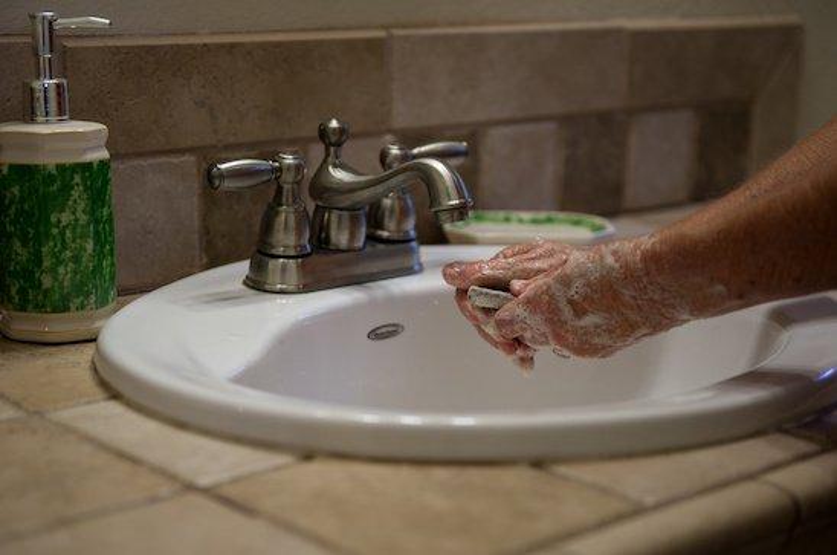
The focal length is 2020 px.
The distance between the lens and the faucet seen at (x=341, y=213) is 128cm.
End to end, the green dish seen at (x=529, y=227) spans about 12cm.
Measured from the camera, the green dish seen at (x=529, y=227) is 145cm away.
